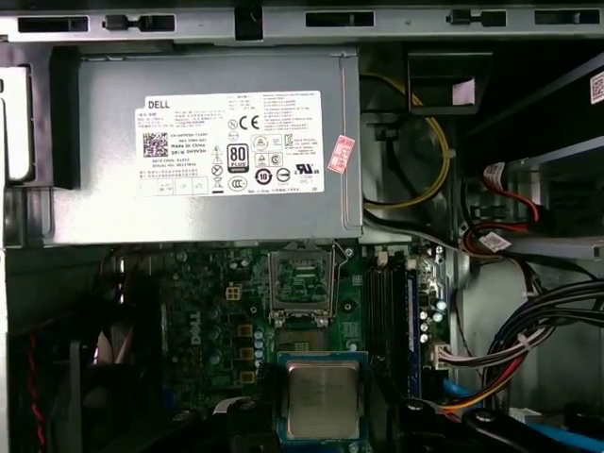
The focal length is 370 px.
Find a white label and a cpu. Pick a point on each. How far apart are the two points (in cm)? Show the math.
White label: at (204, 142), depth ~ 15.5 cm
Cpu: at (322, 397), depth ~ 15.1 cm
Offset across the image ~ 11.5 cm
Depth offset = 15.5 - 15.1 = 0.4 cm
Straight-line distance = sqrt(offset across the image**2 + depth offset**2) = sqrt(11.5**2 + 0.4**2) = 11.5 cm
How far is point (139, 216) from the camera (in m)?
0.154
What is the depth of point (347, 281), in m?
0.300
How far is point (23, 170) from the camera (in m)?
0.141
